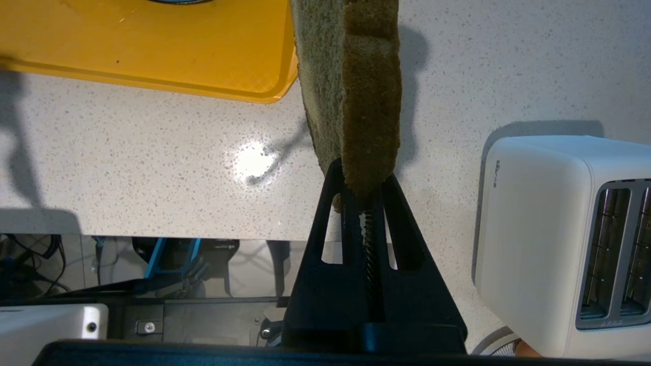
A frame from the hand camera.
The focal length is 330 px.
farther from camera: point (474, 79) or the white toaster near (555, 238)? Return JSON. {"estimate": "point (474, 79)"}
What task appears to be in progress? Handling bread, possibly for toasting.
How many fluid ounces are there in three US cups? Three US cups contain 24 US fluid ounces.
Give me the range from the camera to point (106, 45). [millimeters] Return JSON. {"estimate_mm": 355}
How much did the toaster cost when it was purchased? The purchase price of the toaster cannot be determined from the photo.
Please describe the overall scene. A black gripper holds bread above a pale speckled countertop. A yellow tray lies at the upper left, and a white toaster stands on the right. Cables and metallic equipment are visible beyond the edge of the counter at the lower left.
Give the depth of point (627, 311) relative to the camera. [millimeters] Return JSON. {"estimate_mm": 326}
